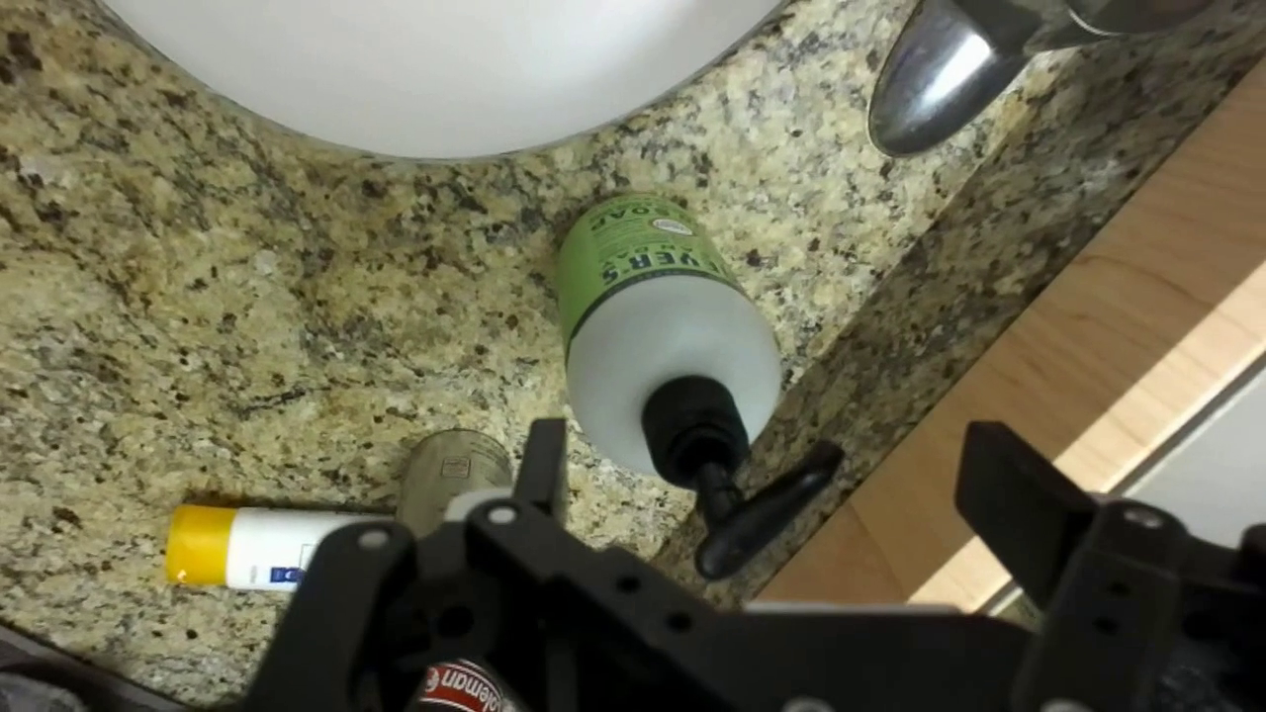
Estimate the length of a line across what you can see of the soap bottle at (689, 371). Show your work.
Physical size ≈ 6.3 cm
Endpoints: (590, 440), (764, 320)
Size in the image = √((764 − 590)² + (440 − 320)²) = 211 px
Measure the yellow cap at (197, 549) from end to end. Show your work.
Physical size ≈ 3.8 cm
Endpoints: (193, 584), (204, 507)
Size in the image = √((204 − 193)² + (584 − 507)²) = 78 px
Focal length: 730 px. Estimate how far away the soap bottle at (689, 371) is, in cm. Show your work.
Distance = focal length × physical size / size in the image = 730 × 6.3 / 211 = 21.8 cm
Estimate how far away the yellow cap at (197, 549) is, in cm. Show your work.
Distance = focal length × physical size / size in the image = 730 × 3.8 / 78 = 35.6 cm
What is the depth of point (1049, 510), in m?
0.127
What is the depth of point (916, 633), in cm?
9.2
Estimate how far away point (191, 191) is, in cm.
28.7
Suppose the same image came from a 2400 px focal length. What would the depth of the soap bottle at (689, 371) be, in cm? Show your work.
Distance = focal length × physical size / size in the image = 2400 × 6.3 / 211 = 71.7 cm
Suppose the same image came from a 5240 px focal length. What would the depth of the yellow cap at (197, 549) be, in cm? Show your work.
Distance = focal length × physical size / size in the image = 5240 × 3.8 / 78 = 255.3 cm
